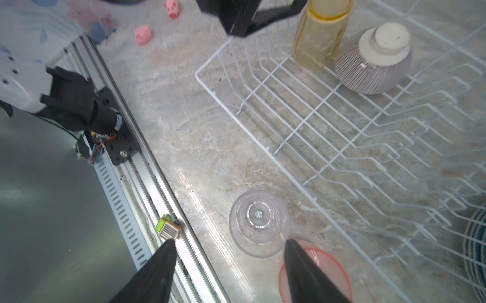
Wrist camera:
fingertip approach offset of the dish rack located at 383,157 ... 19.9 cm
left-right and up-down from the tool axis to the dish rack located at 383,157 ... 27.4 cm to the right, 5.6 cm down
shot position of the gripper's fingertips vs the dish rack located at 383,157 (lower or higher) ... lower
